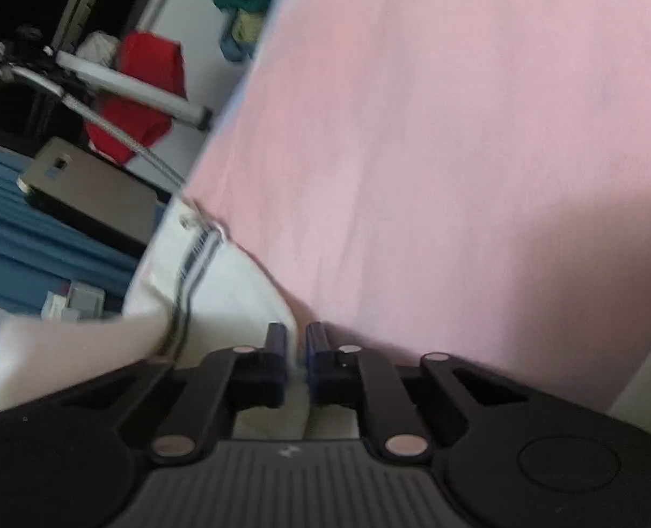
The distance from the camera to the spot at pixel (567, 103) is 0.096 m.
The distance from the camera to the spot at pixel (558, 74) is 0.098 m.
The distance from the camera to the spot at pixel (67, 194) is 0.832 m.
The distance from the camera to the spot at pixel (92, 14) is 1.304 m.
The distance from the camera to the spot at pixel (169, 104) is 0.893 m.
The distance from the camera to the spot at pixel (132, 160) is 1.192 m.
